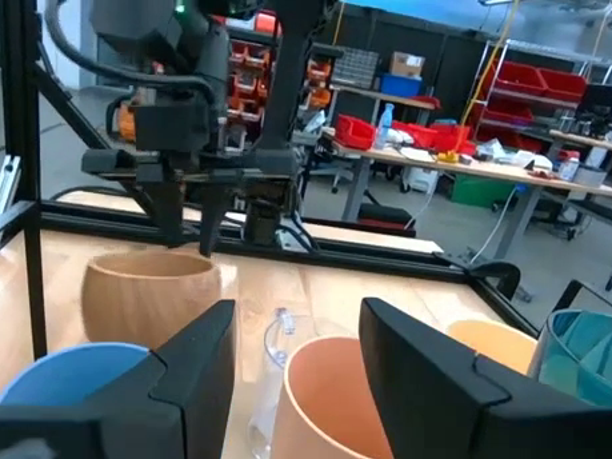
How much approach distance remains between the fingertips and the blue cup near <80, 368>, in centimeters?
7.8

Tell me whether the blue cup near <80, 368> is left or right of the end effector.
left

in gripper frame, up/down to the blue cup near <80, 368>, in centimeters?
7.5 down

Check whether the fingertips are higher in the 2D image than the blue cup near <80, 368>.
yes

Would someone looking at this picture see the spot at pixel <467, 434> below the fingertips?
yes

